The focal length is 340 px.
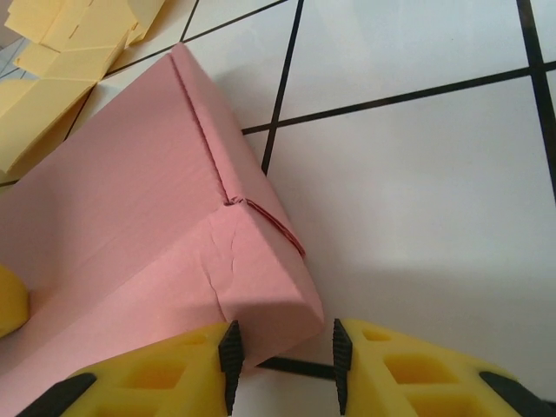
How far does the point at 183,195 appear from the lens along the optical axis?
10.3 cm

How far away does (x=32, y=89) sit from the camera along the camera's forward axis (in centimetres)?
36.9

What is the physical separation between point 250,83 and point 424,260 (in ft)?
0.431

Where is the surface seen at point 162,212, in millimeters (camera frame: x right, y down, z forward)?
(-35, 0, 105)

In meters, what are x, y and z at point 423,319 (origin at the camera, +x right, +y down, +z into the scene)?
(0.040, 0.030, 0.094)

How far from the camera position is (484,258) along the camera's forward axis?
0.094 meters

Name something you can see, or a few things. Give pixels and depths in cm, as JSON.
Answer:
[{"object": "box", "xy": [131, 218], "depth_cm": 11.1}]

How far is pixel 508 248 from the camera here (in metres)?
0.092

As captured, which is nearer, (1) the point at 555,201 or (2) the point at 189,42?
(1) the point at 555,201

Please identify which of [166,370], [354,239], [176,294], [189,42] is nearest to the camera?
[166,370]

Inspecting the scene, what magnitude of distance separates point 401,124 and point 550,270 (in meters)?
0.067

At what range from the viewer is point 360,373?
70 mm

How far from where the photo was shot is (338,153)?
135mm

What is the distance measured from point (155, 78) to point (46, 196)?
6.9 cm

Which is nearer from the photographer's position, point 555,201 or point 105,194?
point 555,201

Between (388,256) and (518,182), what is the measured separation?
43mm

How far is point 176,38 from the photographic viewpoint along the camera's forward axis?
10.13 inches

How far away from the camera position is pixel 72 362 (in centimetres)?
9.7
